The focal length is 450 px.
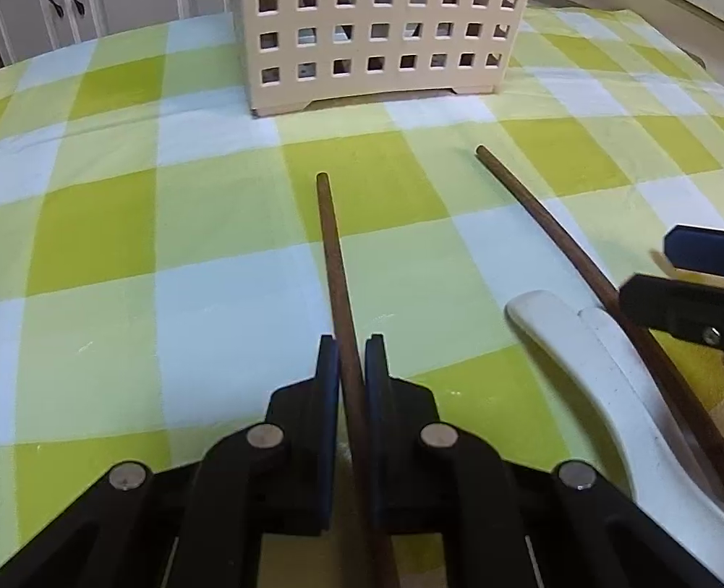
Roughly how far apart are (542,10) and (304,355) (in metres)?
0.387

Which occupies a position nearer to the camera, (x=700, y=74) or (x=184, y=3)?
(x=700, y=74)

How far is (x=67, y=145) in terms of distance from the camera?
179mm

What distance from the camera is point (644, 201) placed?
0.190 metres

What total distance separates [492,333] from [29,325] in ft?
0.535

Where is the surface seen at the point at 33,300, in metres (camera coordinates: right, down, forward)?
(-0.122, 0.006, 0.133)

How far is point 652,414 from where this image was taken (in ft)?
0.413

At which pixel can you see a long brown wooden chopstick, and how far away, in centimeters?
(336, 265), 15.4 centimeters

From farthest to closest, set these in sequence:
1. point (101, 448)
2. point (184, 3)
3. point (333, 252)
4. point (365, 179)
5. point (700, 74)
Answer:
point (184, 3), point (700, 74), point (365, 179), point (333, 252), point (101, 448)

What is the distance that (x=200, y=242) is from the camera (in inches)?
6.07

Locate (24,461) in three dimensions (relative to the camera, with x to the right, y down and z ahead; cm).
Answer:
(-10.4, 5.7, 10.3)

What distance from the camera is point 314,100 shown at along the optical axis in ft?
0.679

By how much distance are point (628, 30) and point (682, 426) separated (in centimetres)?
42.4

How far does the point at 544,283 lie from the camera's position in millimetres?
157

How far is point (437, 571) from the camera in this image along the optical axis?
10.2 cm

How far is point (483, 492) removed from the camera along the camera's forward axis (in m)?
0.068

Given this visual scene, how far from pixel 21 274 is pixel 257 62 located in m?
0.134

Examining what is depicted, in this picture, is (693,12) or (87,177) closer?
(87,177)
